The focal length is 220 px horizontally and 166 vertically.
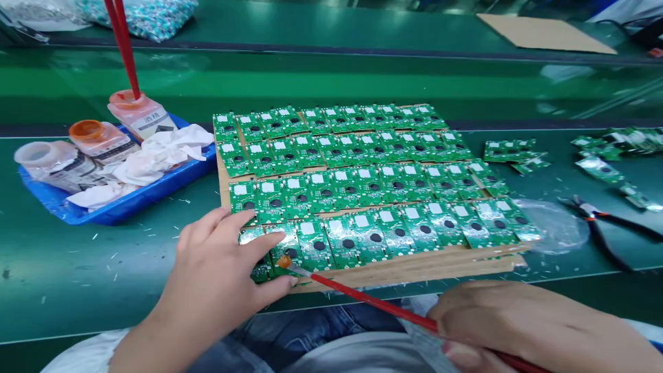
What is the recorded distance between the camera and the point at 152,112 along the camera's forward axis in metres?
0.222

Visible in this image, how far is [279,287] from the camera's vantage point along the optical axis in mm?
180

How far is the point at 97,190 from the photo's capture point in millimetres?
212

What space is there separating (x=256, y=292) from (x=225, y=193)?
0.135 meters

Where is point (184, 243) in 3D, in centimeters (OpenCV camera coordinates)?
(-12.6, 6.6, 16.4)

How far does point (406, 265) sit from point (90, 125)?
43.2 centimetres

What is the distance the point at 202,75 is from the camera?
0.686 m

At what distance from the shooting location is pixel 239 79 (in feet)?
2.579

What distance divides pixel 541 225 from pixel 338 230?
14.11 inches

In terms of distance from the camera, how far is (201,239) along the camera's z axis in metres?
0.161

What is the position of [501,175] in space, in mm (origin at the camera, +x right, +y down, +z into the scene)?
(309, -27, 497)

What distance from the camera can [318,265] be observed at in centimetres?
21.7

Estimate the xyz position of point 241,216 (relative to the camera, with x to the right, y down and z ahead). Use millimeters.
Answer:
(-86, 39, 194)

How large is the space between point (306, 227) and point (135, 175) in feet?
0.698

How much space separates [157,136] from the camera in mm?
231

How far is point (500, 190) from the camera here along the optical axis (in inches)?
13.47
